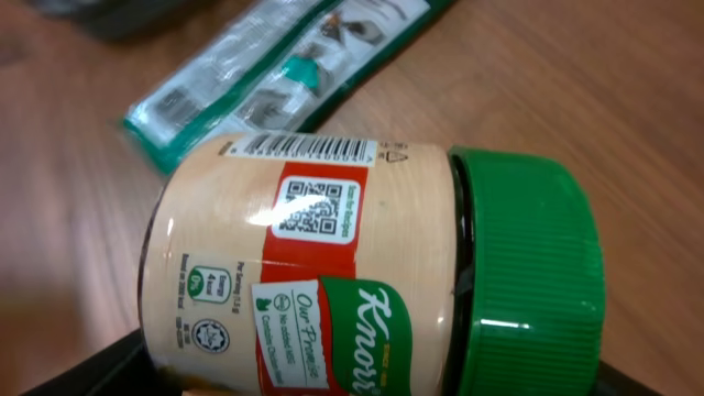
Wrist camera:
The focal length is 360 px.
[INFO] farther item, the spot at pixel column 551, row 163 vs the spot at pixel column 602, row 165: The spot at pixel column 602, row 165
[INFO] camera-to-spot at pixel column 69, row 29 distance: 364 millimetres
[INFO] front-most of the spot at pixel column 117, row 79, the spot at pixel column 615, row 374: The spot at pixel column 615, row 374
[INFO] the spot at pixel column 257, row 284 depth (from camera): 61 millimetres
